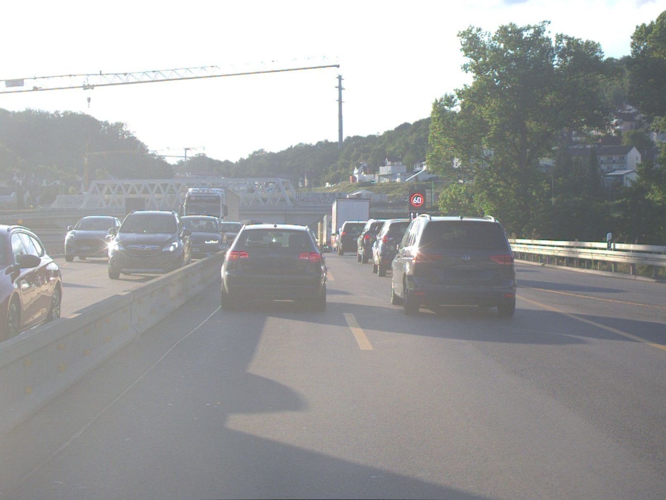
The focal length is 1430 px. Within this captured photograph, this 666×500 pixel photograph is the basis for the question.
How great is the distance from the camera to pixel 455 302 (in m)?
22.0

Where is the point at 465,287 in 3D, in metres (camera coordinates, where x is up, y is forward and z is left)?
(-0.57, 21.89, -2.03)

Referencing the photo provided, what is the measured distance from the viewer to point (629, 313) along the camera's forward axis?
2399 cm

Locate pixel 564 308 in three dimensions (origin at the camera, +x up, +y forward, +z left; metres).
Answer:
(-1.02, 25.16, -4.08)

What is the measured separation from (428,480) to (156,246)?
26.5m

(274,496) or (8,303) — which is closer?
(274,496)

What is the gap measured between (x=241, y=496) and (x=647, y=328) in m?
13.9

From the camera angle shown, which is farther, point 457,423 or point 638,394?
point 638,394

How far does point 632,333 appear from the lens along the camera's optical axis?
19801mm

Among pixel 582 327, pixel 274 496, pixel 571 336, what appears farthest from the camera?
pixel 582 327

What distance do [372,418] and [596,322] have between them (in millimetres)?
11204

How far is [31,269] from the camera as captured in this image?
16057 mm

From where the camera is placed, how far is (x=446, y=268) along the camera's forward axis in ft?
72.0

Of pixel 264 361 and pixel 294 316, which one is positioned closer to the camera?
pixel 264 361

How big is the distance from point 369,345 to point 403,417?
602cm

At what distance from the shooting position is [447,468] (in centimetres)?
866

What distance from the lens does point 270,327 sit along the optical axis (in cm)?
1947

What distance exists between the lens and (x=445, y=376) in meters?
13.9

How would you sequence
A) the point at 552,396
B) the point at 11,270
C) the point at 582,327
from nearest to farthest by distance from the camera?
the point at 552,396, the point at 11,270, the point at 582,327

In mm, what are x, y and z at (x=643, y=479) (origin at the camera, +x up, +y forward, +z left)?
(-1367, 8580, -1861)

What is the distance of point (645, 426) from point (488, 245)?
1119 cm

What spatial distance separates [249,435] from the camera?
32.8 feet

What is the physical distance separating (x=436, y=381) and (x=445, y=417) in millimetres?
2514
